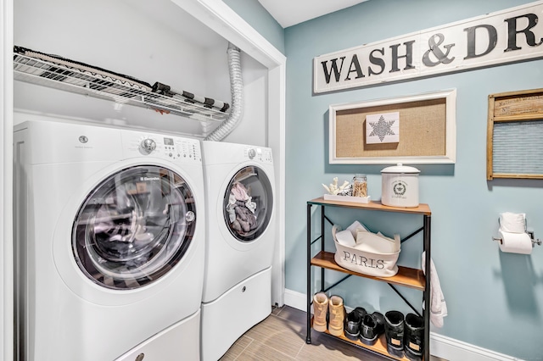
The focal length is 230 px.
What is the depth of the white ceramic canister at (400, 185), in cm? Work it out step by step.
Opposite edges: (400, 164), (400, 207)
Actual span: about 23.9 cm
Apparent span = 207 - 164 = 43 px
Distance from the camera = focal length * actual span / apparent span = 230 * 23.9 / 43 = 127.8 cm
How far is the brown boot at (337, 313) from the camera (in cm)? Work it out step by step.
Opposite edges: (336, 295), (336, 336)
Actual span: about 26.1 cm
Apparent span = 336 - 295 = 41 px
Distance from the camera = focal length * actual span / apparent span = 230 * 26.1 / 41 = 146.4 cm
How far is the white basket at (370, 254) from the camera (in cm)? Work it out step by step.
Opposite edges: (334, 241), (400, 250)
Actual span: about 39.3 cm
Apparent span = sqrt((400 - 334)^2 + (250 - 241)^2) = 67 px
Distance from the camera = focal length * actual span / apparent span = 230 * 39.3 / 67 = 134.9 cm
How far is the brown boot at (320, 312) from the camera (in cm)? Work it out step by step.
Opposite edges: (320, 292), (320, 332)
Actual span: about 25.9 cm
Apparent span = 332 - 292 = 40 px
Distance from the camera = focal length * actual span / apparent span = 230 * 25.9 / 40 = 148.9 cm
